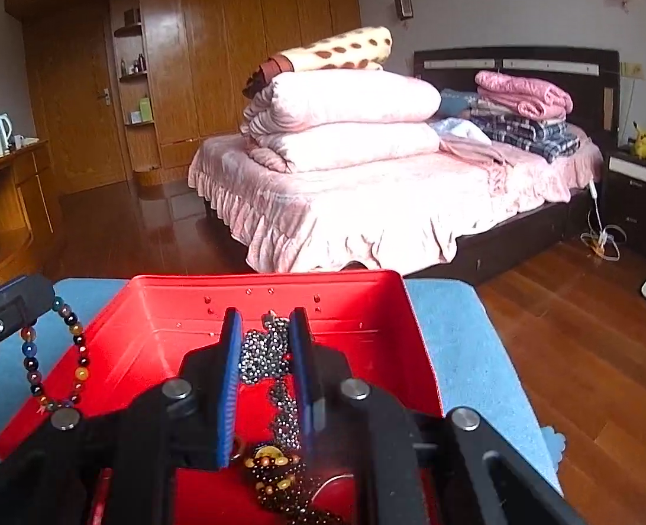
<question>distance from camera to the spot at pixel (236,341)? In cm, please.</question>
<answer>I'd say 10.2 centimetres.</answer>
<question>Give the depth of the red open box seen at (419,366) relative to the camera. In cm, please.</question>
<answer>22.2 centimetres or so.</answer>
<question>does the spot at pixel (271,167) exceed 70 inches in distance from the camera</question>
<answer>no</answer>
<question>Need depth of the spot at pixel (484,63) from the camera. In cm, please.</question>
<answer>Depth: 223.6 centimetres.</answer>
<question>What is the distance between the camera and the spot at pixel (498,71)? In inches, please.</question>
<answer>It's about 85.0 inches away.</answer>
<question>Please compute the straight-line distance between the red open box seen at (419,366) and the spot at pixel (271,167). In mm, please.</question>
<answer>It comes to 1027 millimetres.</answer>
